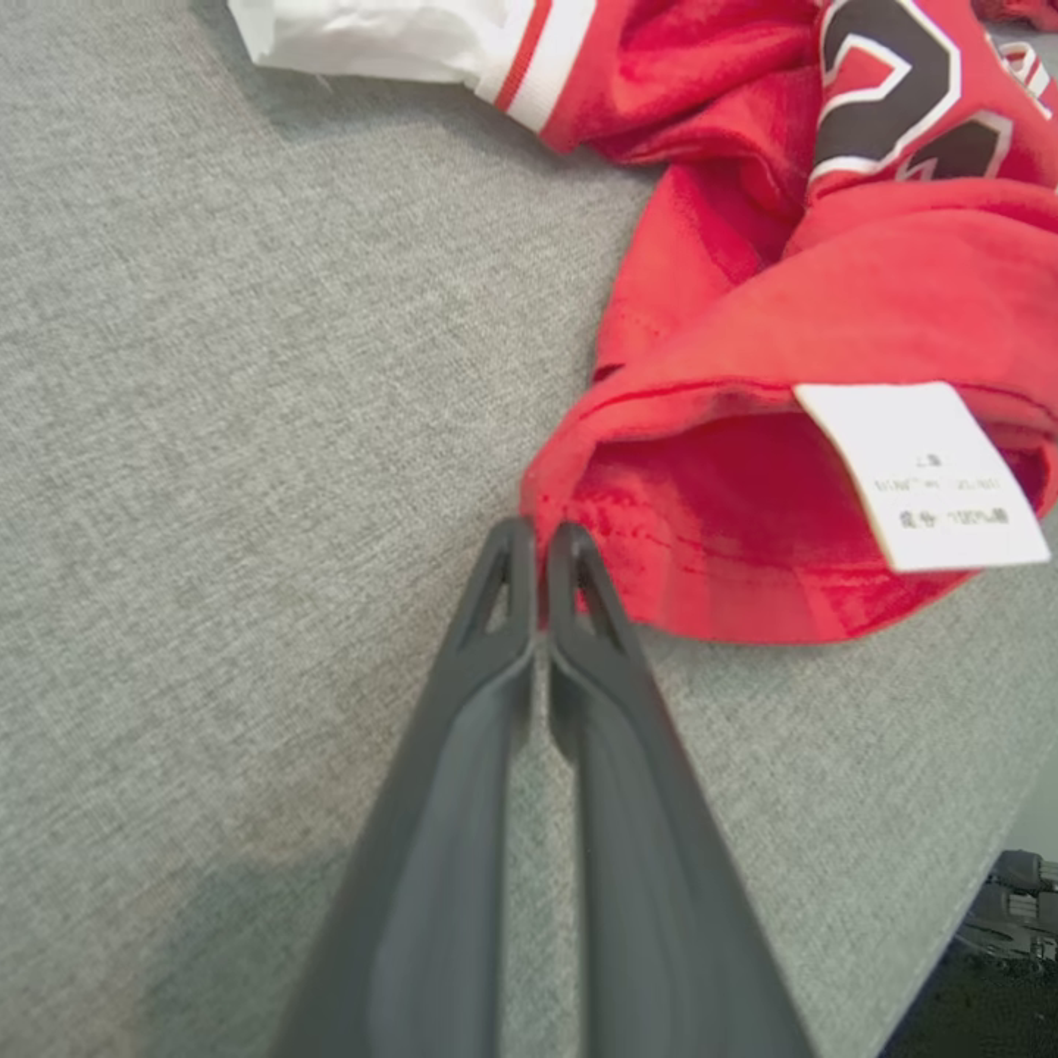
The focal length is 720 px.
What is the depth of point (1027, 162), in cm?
15.7
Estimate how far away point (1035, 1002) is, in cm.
33.7
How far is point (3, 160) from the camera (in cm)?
12.8
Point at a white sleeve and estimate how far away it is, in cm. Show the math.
Position in the image: (310, 41)
Edge pixels: (246, 44), (517, 44)
Apparent span = 517 - 246 = 271 px
True span ≈ 5.5 cm
Distance from the camera = focal length * true span / apparent span = 720 * 5.5 / 271 = 14.6 cm
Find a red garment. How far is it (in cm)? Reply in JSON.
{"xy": [826, 266], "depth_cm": 12.0}
